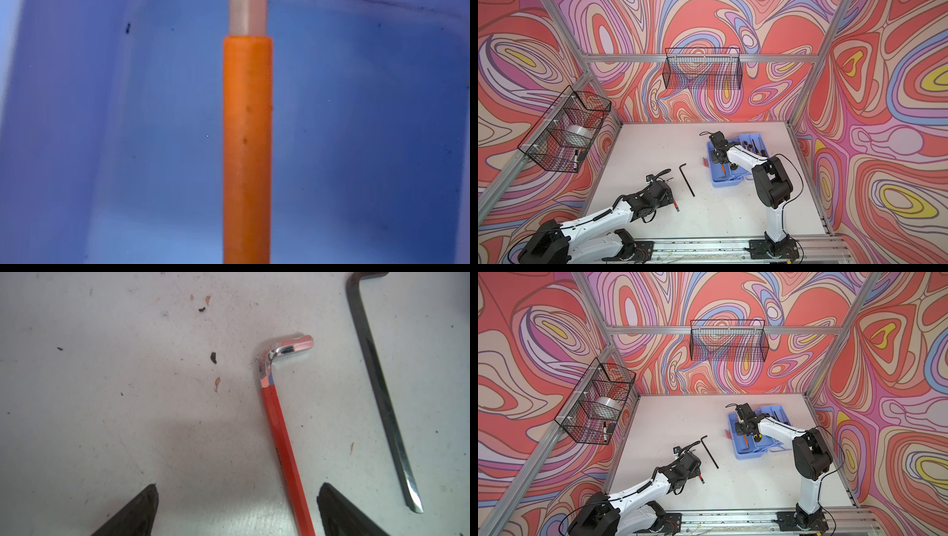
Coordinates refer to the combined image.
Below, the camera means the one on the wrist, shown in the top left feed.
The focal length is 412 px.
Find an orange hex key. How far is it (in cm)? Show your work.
Position in the image: (247, 146)
Edges: (222, 191), (271, 191)
Apparent size = 271 - 222 = 49 px
Real size ~ 1.0 cm
Distance = focal length * real size / apparent size = 412 * 1.0 / 49 = 8.4 cm
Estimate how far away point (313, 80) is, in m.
0.157
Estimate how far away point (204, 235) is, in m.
0.151
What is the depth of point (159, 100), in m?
0.153
